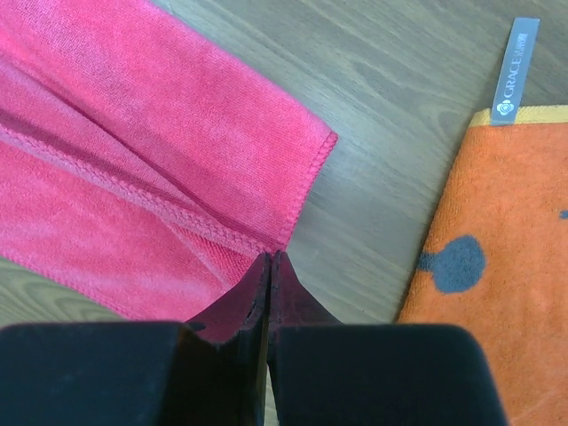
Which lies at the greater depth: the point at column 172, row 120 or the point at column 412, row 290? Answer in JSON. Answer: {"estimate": "point at column 412, row 290"}
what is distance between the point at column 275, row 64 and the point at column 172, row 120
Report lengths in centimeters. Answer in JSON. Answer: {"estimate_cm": 6.3}
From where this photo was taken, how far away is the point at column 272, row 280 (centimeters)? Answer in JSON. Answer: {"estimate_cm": 11.1}
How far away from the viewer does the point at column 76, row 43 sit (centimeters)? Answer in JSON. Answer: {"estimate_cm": 17.9}
